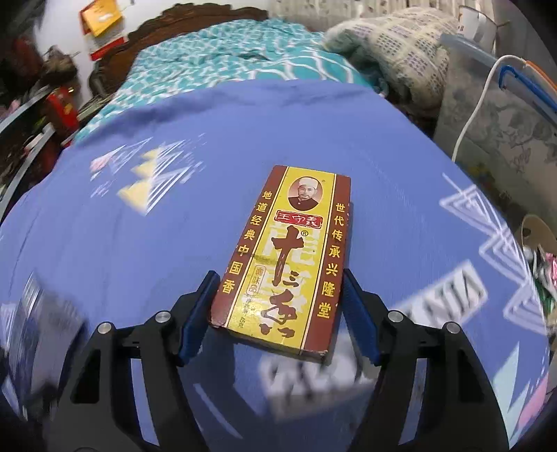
[request] The point seen at [289, 257] is how far from the camera?
[reply] 109 millimetres
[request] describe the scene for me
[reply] A gold and dark red box with Chinese characters and a small portrait lies on a blue sheet with white patterns, with dark gripper fingers in front of it. Behind it are a teal and white patterned cloth, a dark wooden headboard and a floral wall. A grey translucent bin and a white cable are on the right.
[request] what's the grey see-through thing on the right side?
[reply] a translucent plastic bin
[request] Need to know if the point at [316, 145] is further from the camera than the point at [209, 194].
[reply] yes
[request] For this image, determine the depth of the point at [403, 190].
[reply] 172 millimetres
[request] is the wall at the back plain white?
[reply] No, it has a floral pattern.
[request] When you look at this photo, can you tell me which of the two, the point at [194, 378] or the point at [390, 110], is positioned farther away from the camera that took it?
[reply] the point at [390, 110]
